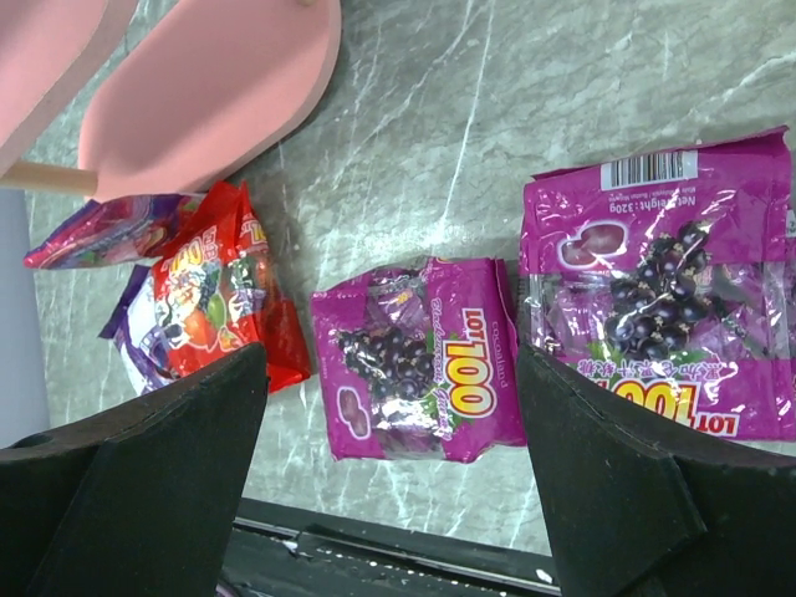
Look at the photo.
Q: Which way should I jog the tool to line it up with the magenta grape bag at <416, 341>, left or right? Answer in a sentence.
A: Relative to the gripper, the magenta grape bag at <416, 341> is on the right.
Q: How far does the hand have to reach forward to get level with the magenta grape bag at <416, 341>? Answer in a sentence.
A: The approach depth from the fingertips to the magenta grape bag at <416, 341> is about 107 mm.
